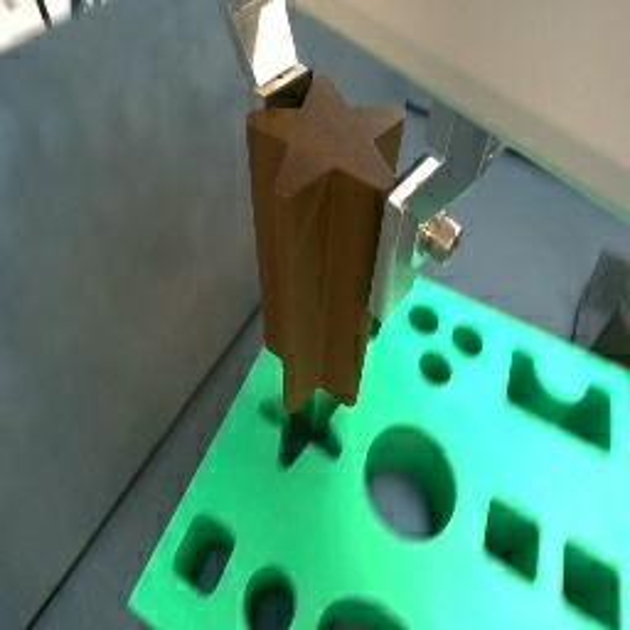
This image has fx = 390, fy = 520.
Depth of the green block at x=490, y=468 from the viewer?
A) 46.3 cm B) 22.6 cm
B
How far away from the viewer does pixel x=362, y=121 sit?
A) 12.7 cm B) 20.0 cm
A
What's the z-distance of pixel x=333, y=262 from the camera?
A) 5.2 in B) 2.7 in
A
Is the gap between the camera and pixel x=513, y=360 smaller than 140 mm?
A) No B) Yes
A
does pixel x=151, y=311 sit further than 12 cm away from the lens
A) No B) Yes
B
